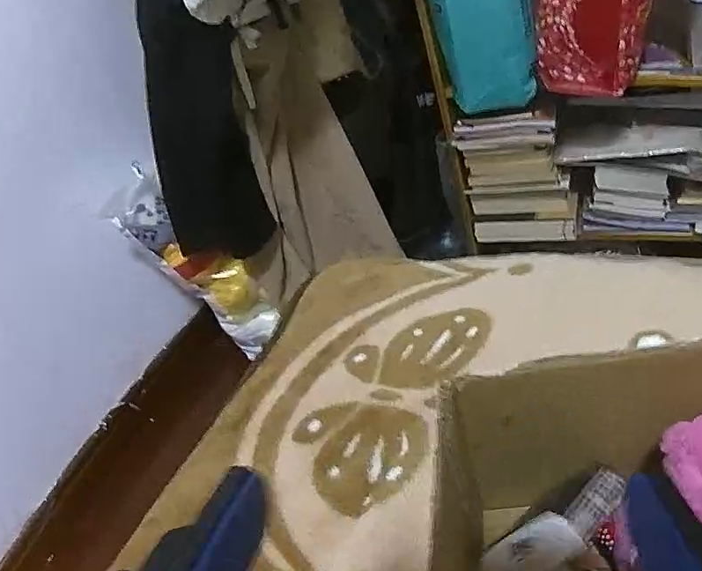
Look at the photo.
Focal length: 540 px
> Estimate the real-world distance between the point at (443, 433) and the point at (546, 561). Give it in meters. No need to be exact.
The estimated distance from the point at (546, 561) to the point at (443, 433) is 0.07 m.
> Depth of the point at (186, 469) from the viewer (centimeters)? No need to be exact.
The depth of the point at (186, 469) is 40 cm.
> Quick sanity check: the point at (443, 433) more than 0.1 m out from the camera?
Yep
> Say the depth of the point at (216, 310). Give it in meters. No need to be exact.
The z-distance from the camera to the point at (216, 310) is 1.15 m.
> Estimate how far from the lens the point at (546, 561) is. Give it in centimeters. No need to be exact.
The point at (546, 561) appears at a camera distance of 18 cm.
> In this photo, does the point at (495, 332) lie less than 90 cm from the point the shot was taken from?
Yep
